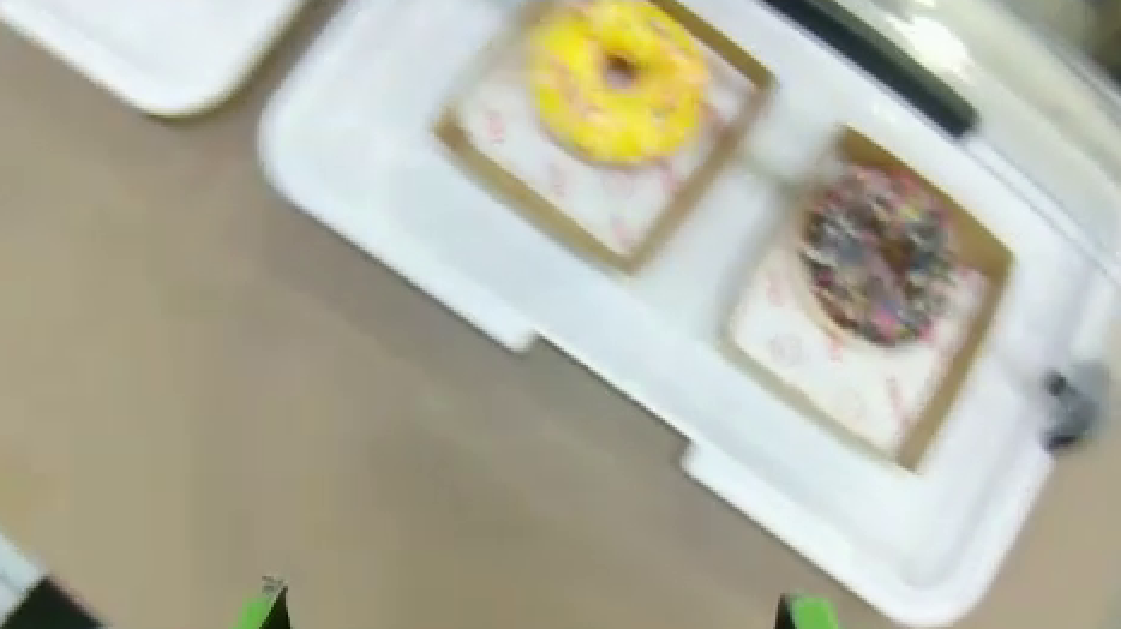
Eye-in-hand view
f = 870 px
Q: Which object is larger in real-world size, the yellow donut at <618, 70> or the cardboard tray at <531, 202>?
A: The cardboard tray.
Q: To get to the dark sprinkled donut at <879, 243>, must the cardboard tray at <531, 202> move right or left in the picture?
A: Right.
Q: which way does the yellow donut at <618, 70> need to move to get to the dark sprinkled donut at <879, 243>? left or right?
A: Right.
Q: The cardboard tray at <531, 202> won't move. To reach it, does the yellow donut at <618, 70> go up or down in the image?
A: Down.
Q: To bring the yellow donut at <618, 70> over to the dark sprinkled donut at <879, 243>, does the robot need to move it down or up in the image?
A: Down.
